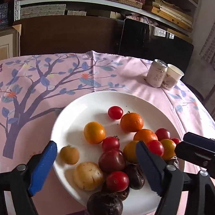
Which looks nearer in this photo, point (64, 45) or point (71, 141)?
point (71, 141)

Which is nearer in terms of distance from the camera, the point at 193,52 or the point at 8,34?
the point at 8,34

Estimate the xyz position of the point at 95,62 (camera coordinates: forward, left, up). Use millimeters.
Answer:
(451, 42, 172)

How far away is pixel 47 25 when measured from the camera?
0.756 metres

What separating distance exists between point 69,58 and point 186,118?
459mm

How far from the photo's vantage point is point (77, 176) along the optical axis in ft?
0.473

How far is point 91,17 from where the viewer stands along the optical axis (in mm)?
820

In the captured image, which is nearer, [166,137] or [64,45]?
[166,137]

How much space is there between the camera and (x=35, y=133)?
0.669 feet

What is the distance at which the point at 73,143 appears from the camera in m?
0.202

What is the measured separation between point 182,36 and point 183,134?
4.473 ft

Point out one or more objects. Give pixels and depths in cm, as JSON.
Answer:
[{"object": "white plate", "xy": [76, 117], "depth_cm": 23.0}, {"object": "small yellow-brown fruit", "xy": [69, 155], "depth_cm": 16.1}]

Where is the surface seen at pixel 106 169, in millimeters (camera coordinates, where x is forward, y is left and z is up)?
(155, 0, -84)

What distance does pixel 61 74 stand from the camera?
362 millimetres

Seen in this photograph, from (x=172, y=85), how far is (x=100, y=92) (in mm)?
304

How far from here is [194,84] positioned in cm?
127.3

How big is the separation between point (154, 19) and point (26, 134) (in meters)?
1.426

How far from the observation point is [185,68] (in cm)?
127.9
